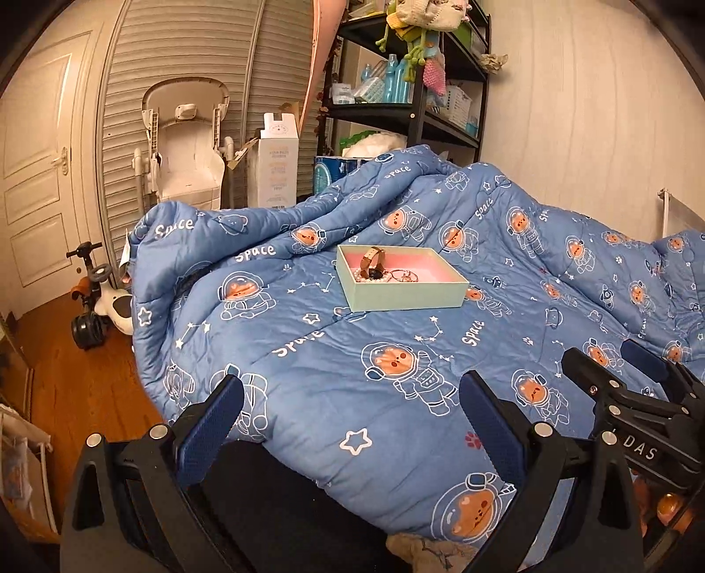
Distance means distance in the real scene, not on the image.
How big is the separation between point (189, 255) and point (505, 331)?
518 mm

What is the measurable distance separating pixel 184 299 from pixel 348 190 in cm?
47.2

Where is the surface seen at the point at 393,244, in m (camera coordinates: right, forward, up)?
(0.092, 0.587, 0.116)

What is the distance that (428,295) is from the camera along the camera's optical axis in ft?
1.36

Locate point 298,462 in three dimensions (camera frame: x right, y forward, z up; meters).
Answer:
(-0.050, 0.214, -0.153)

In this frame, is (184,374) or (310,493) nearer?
(310,493)

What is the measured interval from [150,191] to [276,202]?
31.82 inches

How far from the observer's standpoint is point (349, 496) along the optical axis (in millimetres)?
185

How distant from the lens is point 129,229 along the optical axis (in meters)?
1.03

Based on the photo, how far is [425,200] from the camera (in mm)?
564

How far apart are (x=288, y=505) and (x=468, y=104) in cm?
160.4

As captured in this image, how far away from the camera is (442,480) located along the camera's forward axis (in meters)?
0.18

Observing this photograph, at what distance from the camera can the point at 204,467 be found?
6.8 cm

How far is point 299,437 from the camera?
8.64 inches

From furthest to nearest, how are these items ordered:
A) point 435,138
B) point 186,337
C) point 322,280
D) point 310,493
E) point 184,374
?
point 435,138 > point 322,280 > point 186,337 > point 184,374 > point 310,493

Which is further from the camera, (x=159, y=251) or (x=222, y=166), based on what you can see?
(x=222, y=166)

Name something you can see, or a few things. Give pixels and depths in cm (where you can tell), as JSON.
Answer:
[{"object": "ride-on toy", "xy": [95, 300]}, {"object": "baby seat", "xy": [185, 146], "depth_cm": 105.8}, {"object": "brown-strap watch", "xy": [372, 262], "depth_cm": 50.0}, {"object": "quilt", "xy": [397, 375], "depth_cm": 29.3}, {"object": "white carton", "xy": [278, 163], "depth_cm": 67.7}]

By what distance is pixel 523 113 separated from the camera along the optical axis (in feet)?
3.35
